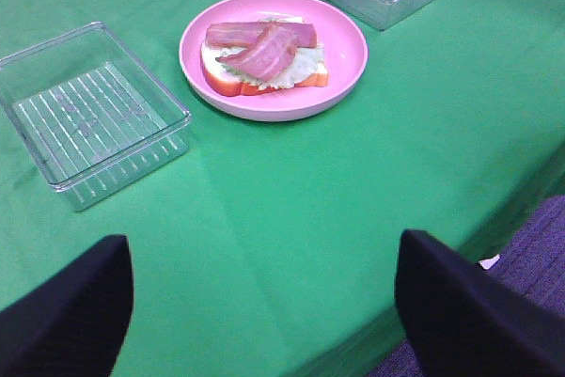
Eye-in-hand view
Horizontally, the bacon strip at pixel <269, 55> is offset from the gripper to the right.
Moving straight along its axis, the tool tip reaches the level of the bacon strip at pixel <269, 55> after 39.1 centimetres.
